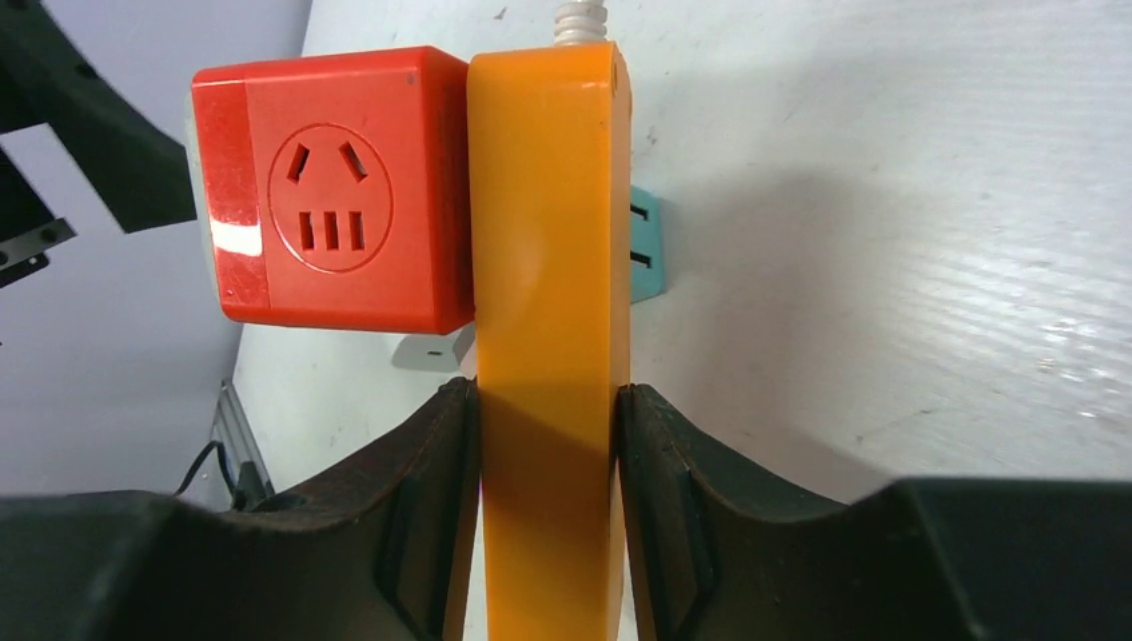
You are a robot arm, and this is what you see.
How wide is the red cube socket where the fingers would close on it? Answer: ~5.9cm
